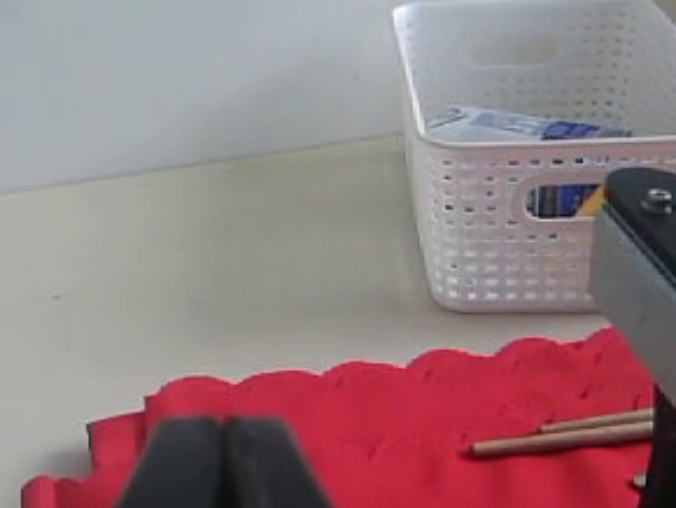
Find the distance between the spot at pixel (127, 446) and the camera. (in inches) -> 17.9 inches
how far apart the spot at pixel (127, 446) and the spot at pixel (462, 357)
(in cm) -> 15.1 centimeters
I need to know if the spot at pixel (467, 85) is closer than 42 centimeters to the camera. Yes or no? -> no
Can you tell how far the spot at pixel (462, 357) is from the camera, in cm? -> 50.9 centimeters
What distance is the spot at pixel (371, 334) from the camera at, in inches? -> 21.9 inches
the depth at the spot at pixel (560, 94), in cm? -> 74.7 centimeters
